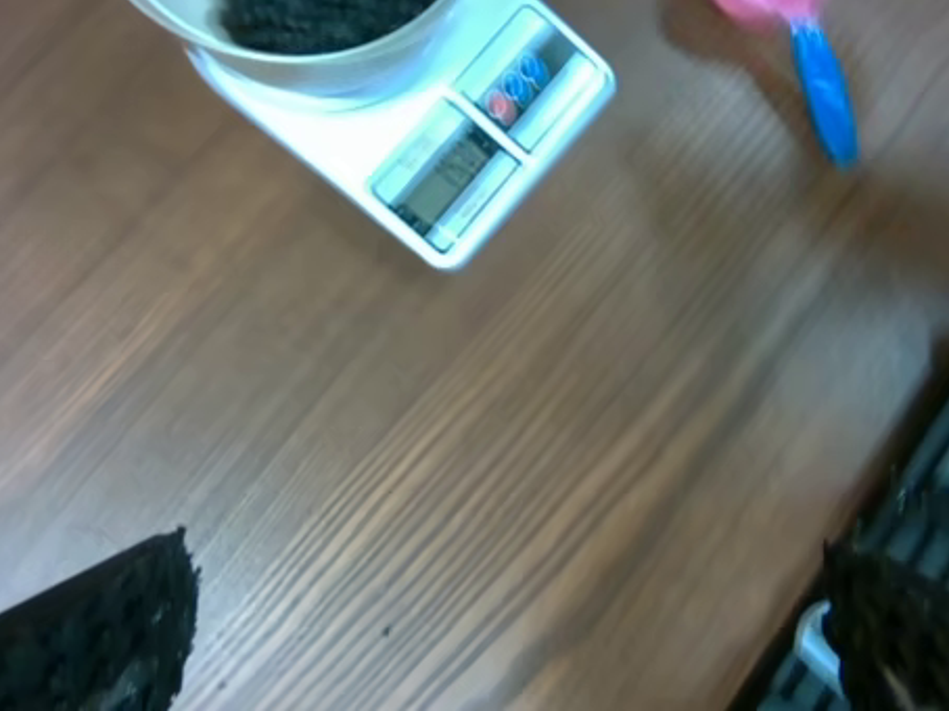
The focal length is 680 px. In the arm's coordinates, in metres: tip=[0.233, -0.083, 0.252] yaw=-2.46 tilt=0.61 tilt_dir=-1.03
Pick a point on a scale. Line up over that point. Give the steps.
Scale: at (435, 153)
Going straight down, the gripper lands at: (472, 475)
Gap right in the image ≈ -0.024 m
Gap up in the image ≈ 0.165 m
Image right, in the arm's axes = (cos(yaw), sin(yaw)) = (cos(-2.46), sin(-2.46)) = (-0.777, -0.630)
Image up, in the arm's axes = (-sin(yaw), cos(yaw)) = (0.630, -0.777)
Move = gap right × image right + gap up × image up = -0.024 × (-0.777, -0.630) + 0.165 × (0.630, -0.777) = (0.123, -0.113) m
Target = tip + move = (0.233, -0.083) + (0.123, -0.113) = (0.356, -0.196) m
Distance to move = √(0.123² + (-0.113)²) = 0.167 m
Lined up to begin with (within 0.02 m)? 0.167 ≥ 0.02, so no
